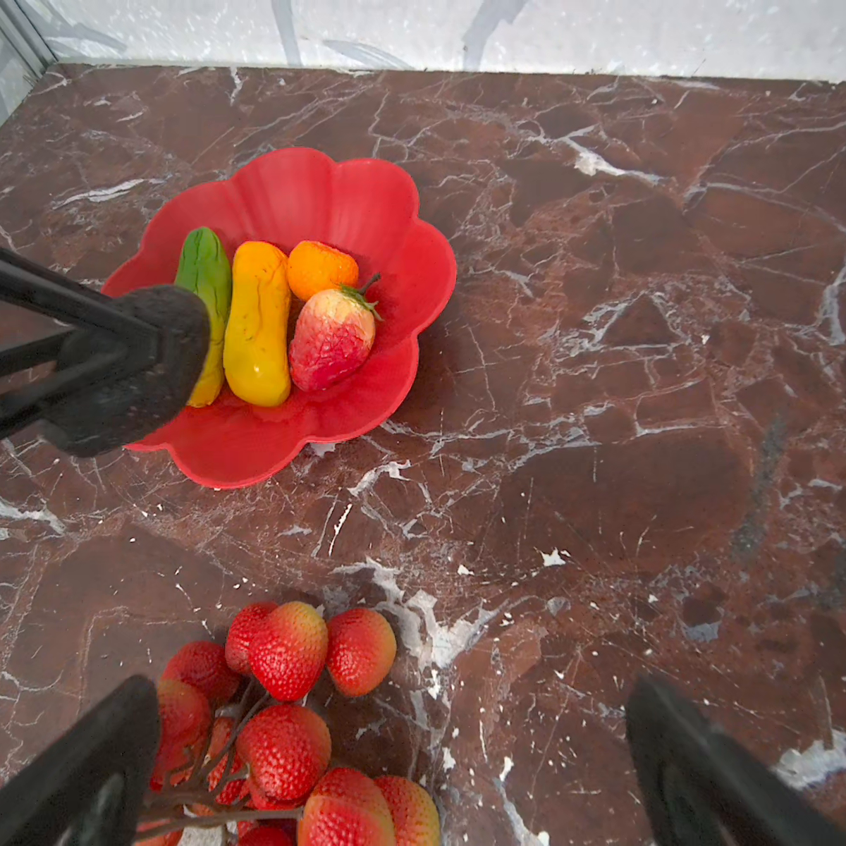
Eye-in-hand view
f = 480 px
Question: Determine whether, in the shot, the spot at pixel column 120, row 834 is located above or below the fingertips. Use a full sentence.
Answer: The spot at pixel column 120, row 834 appears below the fingertips in the shot.

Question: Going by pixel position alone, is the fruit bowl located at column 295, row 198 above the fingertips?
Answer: Yes.

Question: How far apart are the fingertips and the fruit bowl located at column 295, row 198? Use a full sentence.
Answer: The straight-line distance between the gripper tips and the fruit bowl is 367 millimetres.

